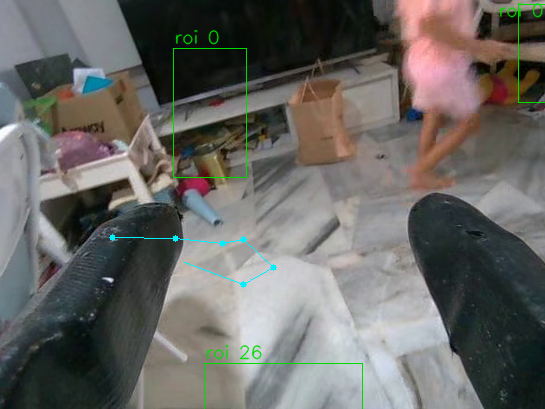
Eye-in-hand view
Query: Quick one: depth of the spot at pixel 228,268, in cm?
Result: The camera is 131.5 cm from the spot at pixel 228,268.
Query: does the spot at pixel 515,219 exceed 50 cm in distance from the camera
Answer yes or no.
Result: Yes.
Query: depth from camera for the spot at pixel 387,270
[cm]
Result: 113.7 cm from the camera.
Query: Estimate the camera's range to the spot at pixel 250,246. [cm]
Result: Estimated at 138.7 cm.
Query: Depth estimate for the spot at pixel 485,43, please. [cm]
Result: It's 100.3 cm away.
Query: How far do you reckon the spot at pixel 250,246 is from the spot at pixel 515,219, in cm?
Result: About 88.6 cm.
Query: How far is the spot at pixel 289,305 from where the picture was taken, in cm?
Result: Close to 111.6 cm.
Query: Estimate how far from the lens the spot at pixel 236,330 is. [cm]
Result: 108.5 cm from the camera.
